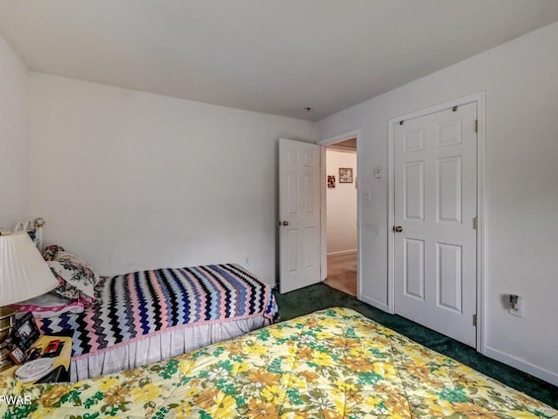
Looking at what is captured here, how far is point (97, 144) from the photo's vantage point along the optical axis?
258 centimetres

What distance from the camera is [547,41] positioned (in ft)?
5.96

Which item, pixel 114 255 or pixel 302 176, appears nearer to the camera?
pixel 114 255

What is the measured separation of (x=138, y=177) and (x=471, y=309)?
3.36 meters

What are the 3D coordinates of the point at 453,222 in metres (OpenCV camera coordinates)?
(1.53, 0.12, 2.36)

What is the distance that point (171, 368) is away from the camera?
1.08m

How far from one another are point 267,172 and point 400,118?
171cm

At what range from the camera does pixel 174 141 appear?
298 cm

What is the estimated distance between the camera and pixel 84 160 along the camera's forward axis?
2.53 m

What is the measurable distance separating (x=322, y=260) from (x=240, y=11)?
10.6 ft

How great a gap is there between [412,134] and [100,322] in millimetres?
3018

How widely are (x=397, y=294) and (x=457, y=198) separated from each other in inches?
46.2

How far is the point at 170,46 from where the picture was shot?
196 centimetres

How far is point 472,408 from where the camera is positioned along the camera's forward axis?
85cm

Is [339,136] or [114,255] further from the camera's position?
[339,136]

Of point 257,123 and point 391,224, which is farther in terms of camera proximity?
point 257,123

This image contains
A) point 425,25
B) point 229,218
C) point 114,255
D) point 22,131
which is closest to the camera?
point 425,25

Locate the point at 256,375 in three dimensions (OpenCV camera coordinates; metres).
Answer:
(-0.09, 0.64, 1.04)

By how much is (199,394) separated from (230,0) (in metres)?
1.93

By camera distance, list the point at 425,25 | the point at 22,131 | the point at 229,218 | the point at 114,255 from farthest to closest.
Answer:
the point at 229,218 → the point at 114,255 → the point at 22,131 → the point at 425,25

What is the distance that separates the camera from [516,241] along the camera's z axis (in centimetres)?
199

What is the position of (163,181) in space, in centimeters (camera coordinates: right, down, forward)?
(-128, -31, 293)

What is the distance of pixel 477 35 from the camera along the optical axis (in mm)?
1888
